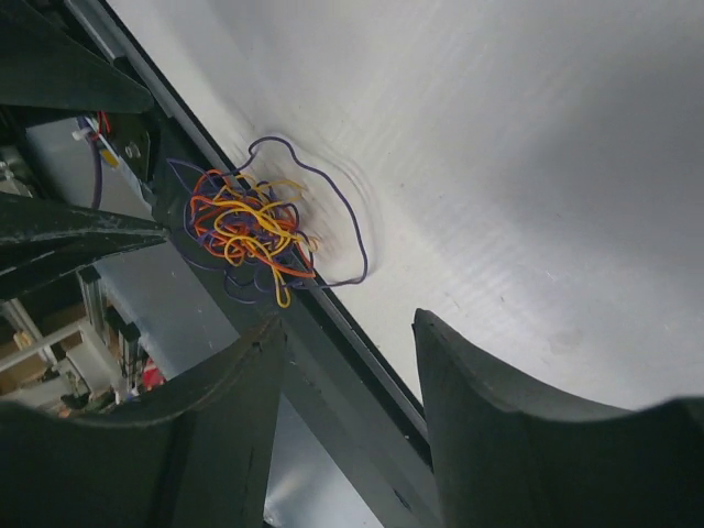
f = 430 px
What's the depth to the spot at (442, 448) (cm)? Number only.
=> 10.1
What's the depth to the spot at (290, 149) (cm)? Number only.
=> 22.9
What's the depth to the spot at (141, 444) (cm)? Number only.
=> 4.7
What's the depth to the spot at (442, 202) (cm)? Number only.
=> 18.5
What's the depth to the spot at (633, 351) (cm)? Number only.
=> 15.7
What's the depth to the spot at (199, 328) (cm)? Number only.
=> 46.6
